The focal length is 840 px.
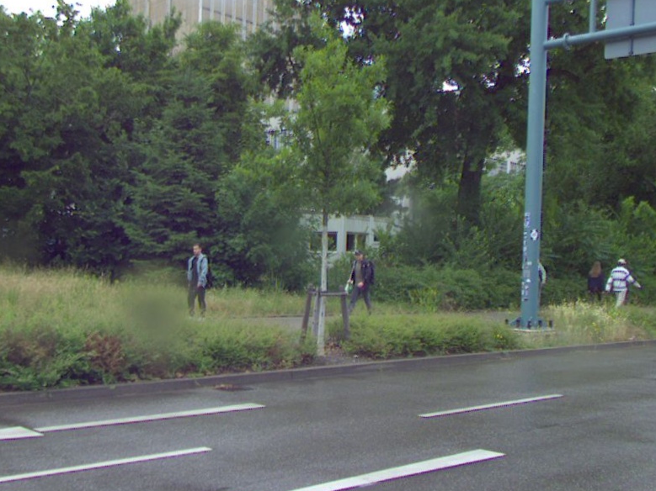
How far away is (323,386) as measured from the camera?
1128 cm

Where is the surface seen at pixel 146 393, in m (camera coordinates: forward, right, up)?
(10.14, -2.23, -1.78)

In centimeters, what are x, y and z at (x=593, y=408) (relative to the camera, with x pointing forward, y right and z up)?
(1011, 291, -177)

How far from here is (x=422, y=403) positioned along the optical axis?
400 inches

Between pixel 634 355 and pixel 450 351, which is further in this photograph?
pixel 634 355

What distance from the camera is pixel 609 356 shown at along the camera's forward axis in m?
16.9

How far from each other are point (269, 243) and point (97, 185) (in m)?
8.55

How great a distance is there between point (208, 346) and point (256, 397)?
1.77m

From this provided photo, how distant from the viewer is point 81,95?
84.2 ft

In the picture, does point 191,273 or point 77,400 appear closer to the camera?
point 77,400

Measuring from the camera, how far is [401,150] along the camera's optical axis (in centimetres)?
3908

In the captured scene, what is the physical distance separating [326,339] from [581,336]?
22.0 feet

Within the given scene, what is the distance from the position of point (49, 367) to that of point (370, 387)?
425 cm

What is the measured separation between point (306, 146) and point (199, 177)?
11.6m

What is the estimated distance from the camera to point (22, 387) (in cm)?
916

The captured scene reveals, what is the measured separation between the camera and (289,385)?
12322mm

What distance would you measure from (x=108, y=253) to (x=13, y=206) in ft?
12.0

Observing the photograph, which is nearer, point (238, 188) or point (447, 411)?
point (447, 411)

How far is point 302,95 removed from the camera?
13.4 m

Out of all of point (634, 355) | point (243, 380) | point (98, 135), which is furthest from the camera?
point (98, 135)

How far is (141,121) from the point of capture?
32.8 m

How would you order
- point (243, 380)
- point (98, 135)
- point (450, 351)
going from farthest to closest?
point (98, 135), point (450, 351), point (243, 380)

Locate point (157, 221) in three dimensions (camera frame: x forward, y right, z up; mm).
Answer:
(24593, -5090, 704)
